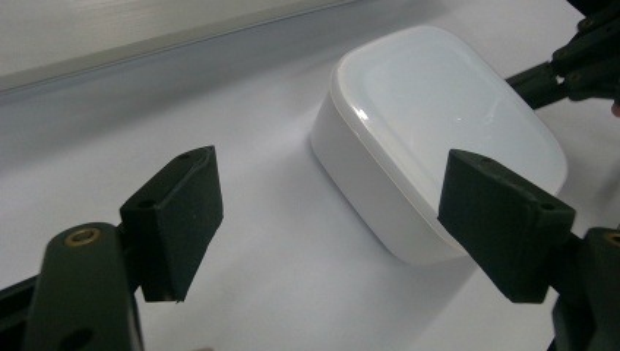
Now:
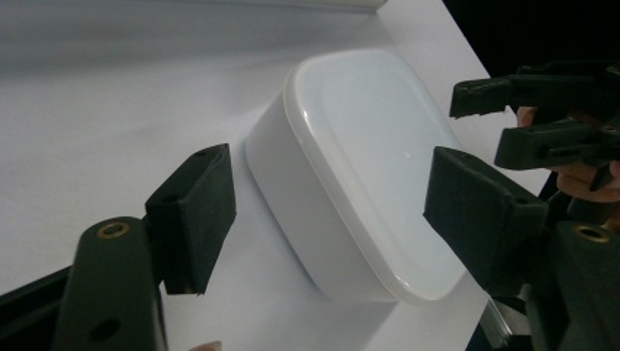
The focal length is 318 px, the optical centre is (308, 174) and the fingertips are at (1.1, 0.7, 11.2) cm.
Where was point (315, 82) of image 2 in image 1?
[357, 71]
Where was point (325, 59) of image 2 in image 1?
[367, 47]
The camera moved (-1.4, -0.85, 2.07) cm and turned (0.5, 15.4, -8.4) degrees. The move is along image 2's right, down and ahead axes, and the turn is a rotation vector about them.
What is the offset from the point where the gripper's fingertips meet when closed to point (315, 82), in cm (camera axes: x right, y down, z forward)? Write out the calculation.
Same point in image 1: (357, 71)
Lens distortion: small
Corrected for the turn = (357, 71) rotated by (-0.5, -15.4, 8.4) degrees = (285, 77)
Parallax in x = 285 − 315 = -30 px
Pixels from centre = 285 − 308 = -23 px
Depth = (focal length × move right − pixels from centre × move ahead) ÷ parallax = (318 × (-1.4) − (-23) × 2.07) ÷ (-30) = (-445.2 − (-47.61)) ÷ (-30) = -397.59 ÷ (-30) = 13.3 cm
Right of the camera = (x − centre x) × depth ÷ focal length = (315 − 308) × 13.3 ÷ 318 = 0.3 cm
Down from the camera = (y − centre y) × depth ÷ focal length = (82 − 174) × 13.3 ÷ 318 = -3.8 cm
From the fingertips = (right, down, depth) − fingertips = (0.3, -3.8, 13.3) − (1.1, 0.7, 11.2) = (-0.8, -4.5, 2.1) cm
Between the fingers? no
